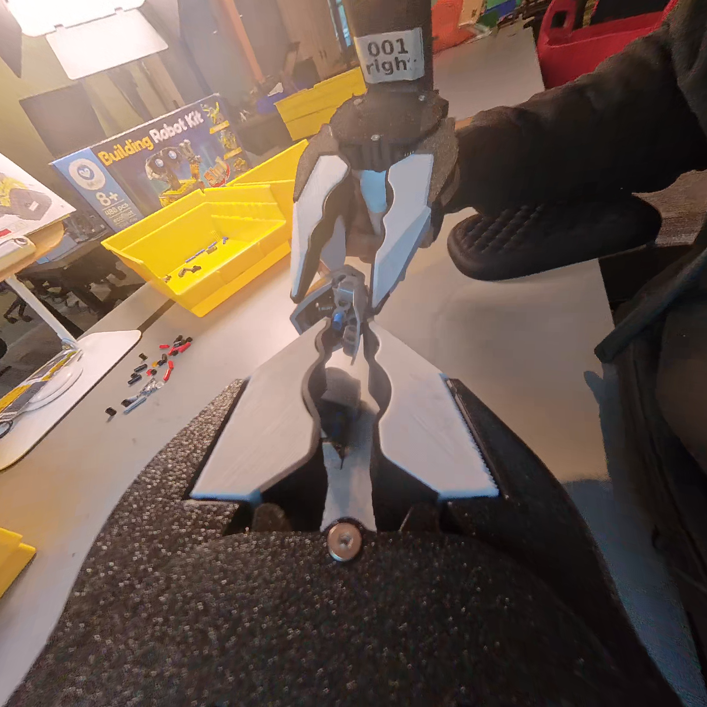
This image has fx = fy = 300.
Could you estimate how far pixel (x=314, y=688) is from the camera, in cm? 3.8 cm
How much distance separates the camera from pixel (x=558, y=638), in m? 0.042 m
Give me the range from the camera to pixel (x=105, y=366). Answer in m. 0.419 m
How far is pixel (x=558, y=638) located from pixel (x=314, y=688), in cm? 3.4 cm
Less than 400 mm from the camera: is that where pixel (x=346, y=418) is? yes
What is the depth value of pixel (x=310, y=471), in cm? 7.1 cm
